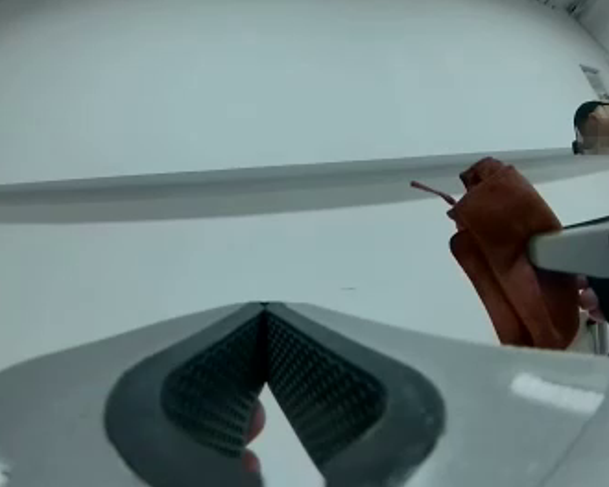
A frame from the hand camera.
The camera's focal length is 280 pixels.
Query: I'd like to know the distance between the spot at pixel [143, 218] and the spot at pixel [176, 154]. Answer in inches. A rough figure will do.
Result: The distance is about 12 inches.
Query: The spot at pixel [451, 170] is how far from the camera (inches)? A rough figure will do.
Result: 52 inches.
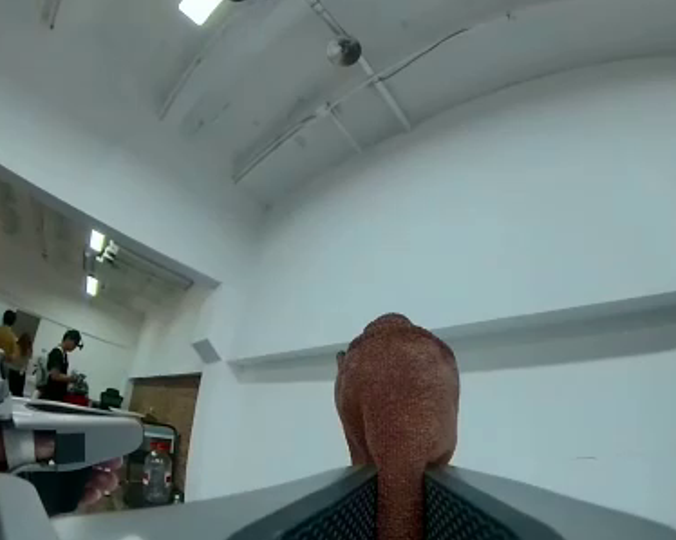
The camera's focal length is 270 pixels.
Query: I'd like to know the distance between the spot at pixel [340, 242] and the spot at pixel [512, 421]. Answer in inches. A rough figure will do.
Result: The distance is about 53 inches.
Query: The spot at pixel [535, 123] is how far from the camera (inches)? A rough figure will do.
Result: 46 inches.
